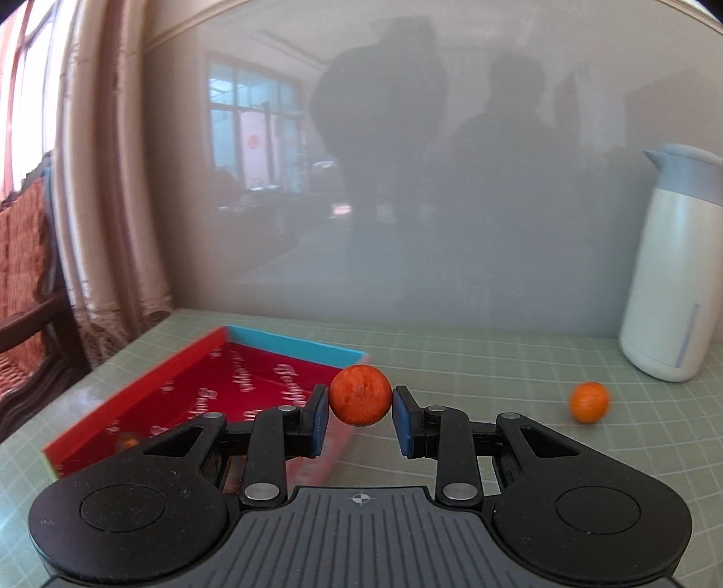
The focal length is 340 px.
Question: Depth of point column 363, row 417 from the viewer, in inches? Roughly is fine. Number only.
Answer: 5

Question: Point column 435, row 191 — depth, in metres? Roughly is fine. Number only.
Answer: 0.41

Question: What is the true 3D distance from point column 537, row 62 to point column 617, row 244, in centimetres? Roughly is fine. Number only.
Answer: 26

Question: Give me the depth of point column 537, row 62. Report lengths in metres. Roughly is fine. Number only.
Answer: 0.30

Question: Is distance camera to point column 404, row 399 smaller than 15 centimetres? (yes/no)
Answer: Yes.

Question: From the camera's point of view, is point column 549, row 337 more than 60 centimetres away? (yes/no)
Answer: No.

